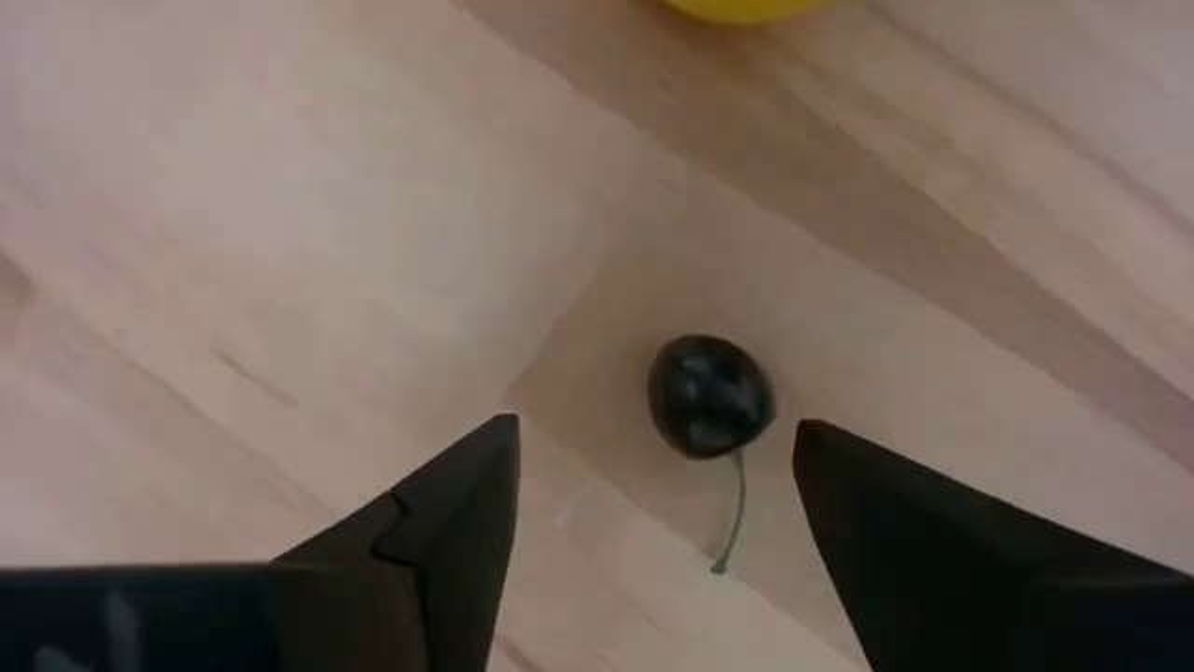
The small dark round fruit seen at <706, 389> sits 12 centimeters from the camera.
